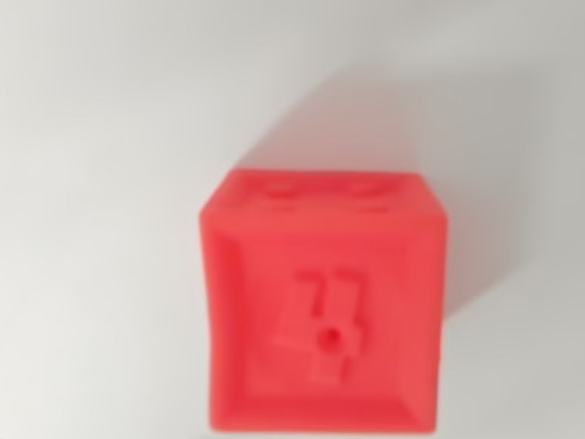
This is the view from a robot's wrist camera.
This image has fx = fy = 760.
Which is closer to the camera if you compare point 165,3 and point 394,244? point 394,244
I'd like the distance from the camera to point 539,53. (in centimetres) about 20.4 centimetres
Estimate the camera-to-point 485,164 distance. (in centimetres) about 21.1 centimetres
